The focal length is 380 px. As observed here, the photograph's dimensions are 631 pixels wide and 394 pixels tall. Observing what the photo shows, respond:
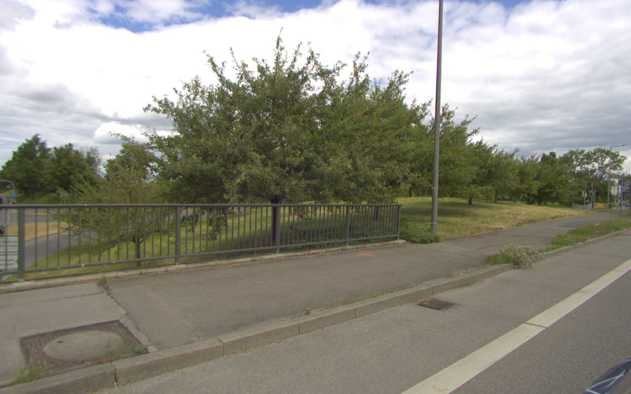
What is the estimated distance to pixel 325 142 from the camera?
11.8m

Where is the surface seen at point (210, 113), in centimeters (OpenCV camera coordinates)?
(-288, -221, 1037)

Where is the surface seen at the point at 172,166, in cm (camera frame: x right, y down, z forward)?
(-348, -72, 915)

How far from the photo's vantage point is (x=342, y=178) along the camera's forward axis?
406 inches

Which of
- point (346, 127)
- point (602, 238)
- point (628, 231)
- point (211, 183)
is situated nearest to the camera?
point (346, 127)

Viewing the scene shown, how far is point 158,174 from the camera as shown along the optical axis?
1050cm

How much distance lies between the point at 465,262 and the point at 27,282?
94.0 ft

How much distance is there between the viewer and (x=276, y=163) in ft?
35.2

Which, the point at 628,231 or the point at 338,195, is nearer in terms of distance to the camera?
the point at 338,195

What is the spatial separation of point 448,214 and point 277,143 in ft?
50.6

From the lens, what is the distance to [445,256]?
917cm

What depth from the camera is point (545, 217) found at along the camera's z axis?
27168 mm

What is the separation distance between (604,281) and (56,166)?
8706cm

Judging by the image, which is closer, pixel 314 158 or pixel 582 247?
pixel 314 158

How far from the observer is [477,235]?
1461 cm

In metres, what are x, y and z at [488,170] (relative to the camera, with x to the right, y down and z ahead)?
(10.94, -1.62, 25.29)

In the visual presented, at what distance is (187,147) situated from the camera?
1204 cm

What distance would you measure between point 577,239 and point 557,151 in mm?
80051

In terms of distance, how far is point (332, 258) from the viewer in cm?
786

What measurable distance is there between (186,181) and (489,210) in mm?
23549

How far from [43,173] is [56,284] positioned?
63.4m

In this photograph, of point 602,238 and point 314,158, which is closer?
point 314,158

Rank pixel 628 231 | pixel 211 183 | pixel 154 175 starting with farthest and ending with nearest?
1. pixel 628 231
2. pixel 211 183
3. pixel 154 175
